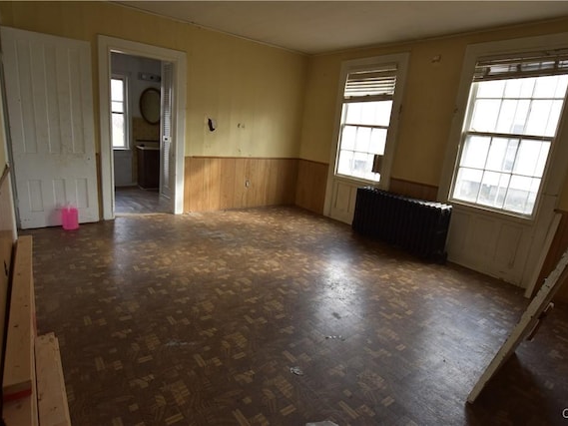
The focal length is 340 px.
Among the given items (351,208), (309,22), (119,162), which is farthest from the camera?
(119,162)

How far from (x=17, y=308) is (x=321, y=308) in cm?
207

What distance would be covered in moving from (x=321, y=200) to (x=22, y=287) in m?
4.99

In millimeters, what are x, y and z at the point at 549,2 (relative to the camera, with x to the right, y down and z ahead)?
(2344, -1860, 3010)

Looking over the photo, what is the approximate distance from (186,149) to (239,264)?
95.3 inches

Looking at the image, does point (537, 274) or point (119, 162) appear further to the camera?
point (119, 162)

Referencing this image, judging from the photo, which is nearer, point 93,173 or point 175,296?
point 175,296

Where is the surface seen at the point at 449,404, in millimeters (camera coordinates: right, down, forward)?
(938, 1085, 1930)

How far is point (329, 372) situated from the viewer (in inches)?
82.3

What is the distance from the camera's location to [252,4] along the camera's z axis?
3736 millimetres

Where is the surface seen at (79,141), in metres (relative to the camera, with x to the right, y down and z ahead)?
(-2.51, -0.88, 4.18)

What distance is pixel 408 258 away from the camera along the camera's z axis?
422 centimetres

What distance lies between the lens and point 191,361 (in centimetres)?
208

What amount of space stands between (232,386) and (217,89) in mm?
4484

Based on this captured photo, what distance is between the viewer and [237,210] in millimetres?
5913

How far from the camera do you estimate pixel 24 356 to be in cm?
109

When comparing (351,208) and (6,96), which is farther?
(351,208)

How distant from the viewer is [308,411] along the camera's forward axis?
1794 mm

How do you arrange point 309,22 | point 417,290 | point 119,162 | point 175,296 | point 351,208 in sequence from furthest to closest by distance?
point 119,162, point 351,208, point 309,22, point 417,290, point 175,296

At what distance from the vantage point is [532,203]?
3625mm

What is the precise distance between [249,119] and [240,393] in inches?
184

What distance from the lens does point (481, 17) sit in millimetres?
3505

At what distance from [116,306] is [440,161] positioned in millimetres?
3970
